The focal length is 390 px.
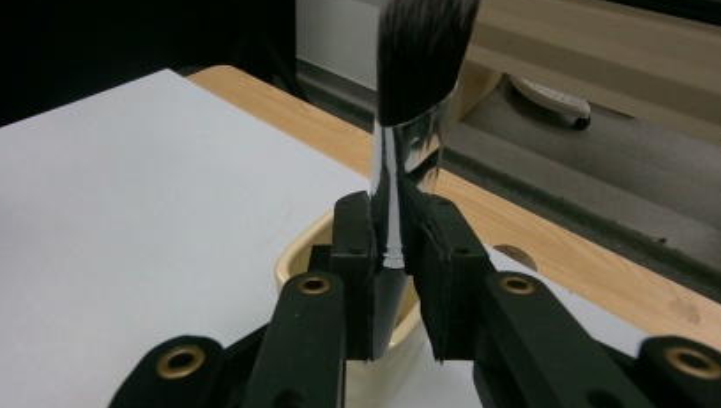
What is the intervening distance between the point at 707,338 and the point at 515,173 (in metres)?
1.21

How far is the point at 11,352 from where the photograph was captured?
26.5cm

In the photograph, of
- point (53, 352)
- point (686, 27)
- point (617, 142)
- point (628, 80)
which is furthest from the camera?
point (617, 142)

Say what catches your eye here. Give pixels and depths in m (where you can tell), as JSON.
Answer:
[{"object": "brush", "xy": [417, 96], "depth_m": 0.076}, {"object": "cup", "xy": [304, 255]}]

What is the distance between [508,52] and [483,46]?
8.9 centimetres

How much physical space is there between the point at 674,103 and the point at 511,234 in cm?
104.0

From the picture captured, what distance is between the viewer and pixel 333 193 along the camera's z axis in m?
0.40

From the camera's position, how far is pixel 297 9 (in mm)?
1682

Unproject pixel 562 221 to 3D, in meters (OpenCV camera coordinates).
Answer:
(0.687, 0.060, 1.304)

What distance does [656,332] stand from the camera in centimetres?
32.7

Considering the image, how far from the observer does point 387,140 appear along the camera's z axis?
3.22 inches

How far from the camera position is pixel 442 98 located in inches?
3.04

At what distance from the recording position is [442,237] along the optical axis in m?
0.08

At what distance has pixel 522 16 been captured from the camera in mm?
1198

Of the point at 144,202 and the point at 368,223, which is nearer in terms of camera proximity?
the point at 368,223

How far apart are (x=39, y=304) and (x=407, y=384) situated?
0.932 feet

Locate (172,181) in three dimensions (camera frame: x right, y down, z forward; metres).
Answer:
(-0.197, -0.024, 0.399)

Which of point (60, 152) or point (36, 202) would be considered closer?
point (36, 202)
